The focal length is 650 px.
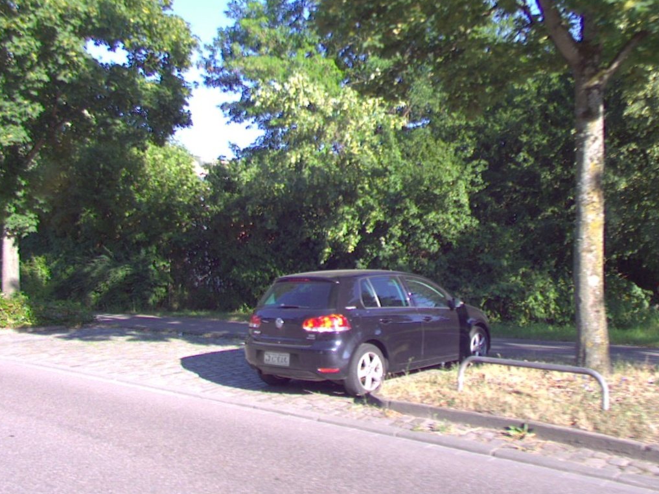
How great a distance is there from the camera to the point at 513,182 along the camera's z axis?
52.7ft

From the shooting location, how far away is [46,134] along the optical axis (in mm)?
17018

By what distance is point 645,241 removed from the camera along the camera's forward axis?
15.9 meters

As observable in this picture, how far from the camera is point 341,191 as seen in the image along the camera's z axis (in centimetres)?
1708

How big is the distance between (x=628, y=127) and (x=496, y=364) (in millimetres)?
8249

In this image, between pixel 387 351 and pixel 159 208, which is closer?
pixel 387 351

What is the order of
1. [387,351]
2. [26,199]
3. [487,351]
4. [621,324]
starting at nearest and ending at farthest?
1. [387,351]
2. [487,351]
3. [621,324]
4. [26,199]

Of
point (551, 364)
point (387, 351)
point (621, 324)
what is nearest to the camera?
point (387, 351)

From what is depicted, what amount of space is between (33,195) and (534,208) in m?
12.9

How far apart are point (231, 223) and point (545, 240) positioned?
32.2 feet

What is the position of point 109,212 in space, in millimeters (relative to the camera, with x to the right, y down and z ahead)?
(-7805, -1217, 23085)

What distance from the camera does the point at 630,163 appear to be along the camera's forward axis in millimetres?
13662

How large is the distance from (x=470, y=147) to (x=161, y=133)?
9080 mm

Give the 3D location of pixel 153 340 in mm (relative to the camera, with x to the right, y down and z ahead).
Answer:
(-4083, 2121, 15054)

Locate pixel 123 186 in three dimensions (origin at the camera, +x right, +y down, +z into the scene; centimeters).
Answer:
(-767, -221, 2417)

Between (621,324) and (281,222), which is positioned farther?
(281,222)

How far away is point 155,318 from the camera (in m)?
20.8

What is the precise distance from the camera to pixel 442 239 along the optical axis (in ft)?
58.6

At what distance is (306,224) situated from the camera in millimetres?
20208

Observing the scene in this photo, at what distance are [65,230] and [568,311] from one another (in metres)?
19.0

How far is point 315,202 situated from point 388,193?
2.09 metres

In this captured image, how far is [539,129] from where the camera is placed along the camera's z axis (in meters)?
15.1

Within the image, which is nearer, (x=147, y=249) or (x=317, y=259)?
(x=317, y=259)
